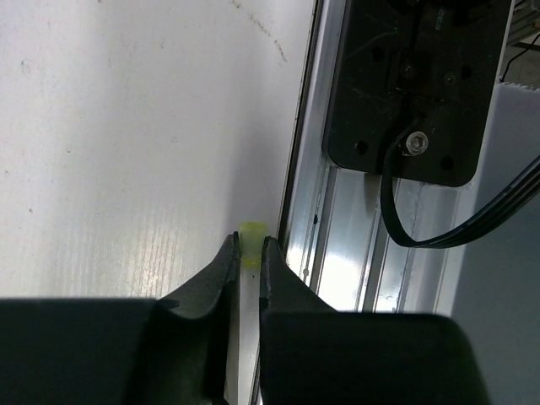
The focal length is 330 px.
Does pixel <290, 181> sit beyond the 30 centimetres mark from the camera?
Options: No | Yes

No

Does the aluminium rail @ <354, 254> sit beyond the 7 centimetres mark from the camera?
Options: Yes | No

Yes

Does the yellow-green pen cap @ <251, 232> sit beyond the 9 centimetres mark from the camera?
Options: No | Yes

Yes

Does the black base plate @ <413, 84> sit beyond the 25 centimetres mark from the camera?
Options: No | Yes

No

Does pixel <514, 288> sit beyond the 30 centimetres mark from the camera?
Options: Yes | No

No

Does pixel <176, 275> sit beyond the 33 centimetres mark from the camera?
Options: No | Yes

No

